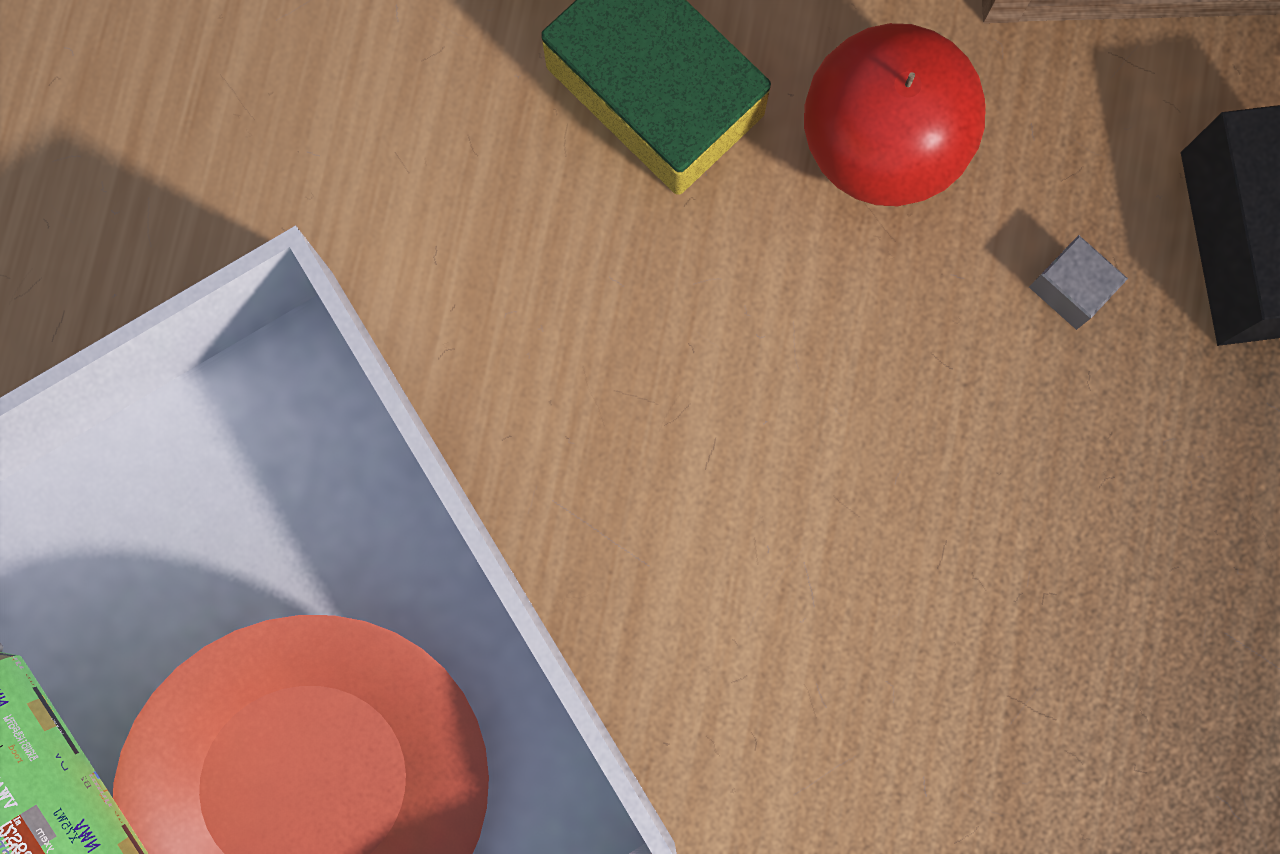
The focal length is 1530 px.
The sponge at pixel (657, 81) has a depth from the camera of 68cm.
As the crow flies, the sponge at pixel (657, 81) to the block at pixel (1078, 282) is 21cm.
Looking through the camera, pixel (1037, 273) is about 70cm away.
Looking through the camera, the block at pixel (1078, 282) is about 68cm away.
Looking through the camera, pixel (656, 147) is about 68cm away.
